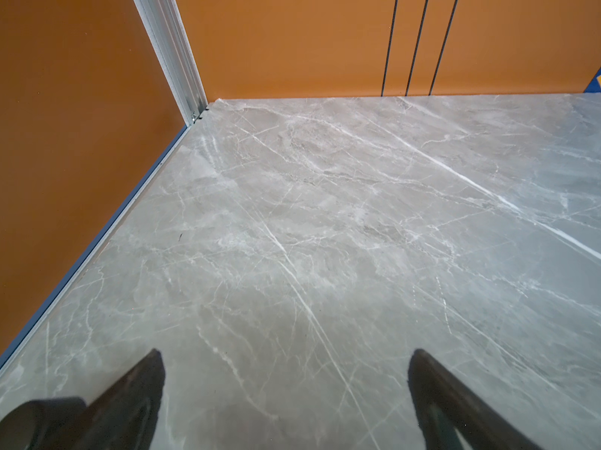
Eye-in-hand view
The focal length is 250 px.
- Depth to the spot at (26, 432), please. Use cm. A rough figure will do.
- It's about 11 cm away.
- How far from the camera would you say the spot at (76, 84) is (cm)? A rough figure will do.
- About 25 cm.
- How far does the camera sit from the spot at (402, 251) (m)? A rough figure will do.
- Close to 0.22 m.
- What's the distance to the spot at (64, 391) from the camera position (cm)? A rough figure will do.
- Looks like 17 cm.
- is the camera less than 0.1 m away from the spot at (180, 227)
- No.
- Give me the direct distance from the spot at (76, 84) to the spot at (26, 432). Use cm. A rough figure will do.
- About 28 cm, straight-line.
